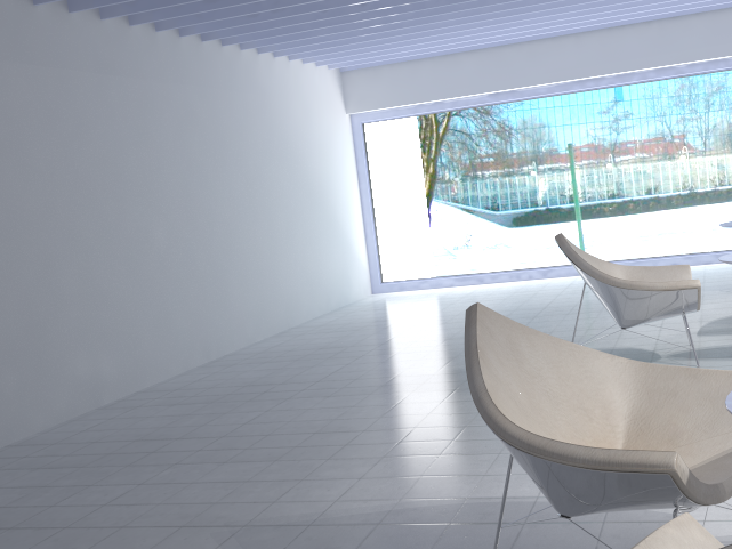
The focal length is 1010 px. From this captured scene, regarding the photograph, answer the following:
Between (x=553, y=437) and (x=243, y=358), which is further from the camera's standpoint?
(x=243, y=358)

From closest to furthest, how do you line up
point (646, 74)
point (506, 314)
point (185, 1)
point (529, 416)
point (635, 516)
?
1. point (529, 416)
2. point (635, 516)
3. point (185, 1)
4. point (506, 314)
5. point (646, 74)

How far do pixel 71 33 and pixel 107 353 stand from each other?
6.62ft

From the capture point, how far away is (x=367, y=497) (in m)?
3.72

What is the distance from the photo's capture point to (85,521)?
386cm

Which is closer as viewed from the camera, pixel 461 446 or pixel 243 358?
pixel 461 446

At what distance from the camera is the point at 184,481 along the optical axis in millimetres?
4270

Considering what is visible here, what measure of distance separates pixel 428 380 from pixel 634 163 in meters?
6.91

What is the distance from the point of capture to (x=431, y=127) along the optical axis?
12.6 meters

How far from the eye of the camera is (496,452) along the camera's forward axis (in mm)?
4109

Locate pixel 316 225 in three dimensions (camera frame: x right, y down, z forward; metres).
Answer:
(-0.48, -0.48, 9.98)

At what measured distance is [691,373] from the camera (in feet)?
9.74

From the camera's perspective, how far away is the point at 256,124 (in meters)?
8.87

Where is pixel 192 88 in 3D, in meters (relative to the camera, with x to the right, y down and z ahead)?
(-1.33, -1.43, 7.83)

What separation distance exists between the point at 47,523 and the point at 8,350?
190 centimetres

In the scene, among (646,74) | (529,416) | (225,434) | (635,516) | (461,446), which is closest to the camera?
(529,416)

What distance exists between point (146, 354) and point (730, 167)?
7.53m

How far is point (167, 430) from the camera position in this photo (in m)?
5.34

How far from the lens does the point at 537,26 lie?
9.60 metres

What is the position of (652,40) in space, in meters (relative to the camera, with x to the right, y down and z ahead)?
(2.81, -2.29, 9.97)

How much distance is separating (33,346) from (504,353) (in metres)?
3.71

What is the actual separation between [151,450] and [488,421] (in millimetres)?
2833

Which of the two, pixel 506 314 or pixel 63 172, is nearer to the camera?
pixel 63 172
